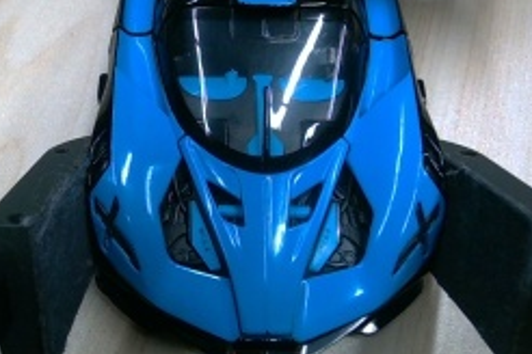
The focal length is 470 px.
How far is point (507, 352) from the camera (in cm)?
6.8
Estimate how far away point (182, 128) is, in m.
0.083
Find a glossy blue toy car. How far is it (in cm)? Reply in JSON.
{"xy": [264, 195], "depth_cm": 7.8}
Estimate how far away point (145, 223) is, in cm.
7.8
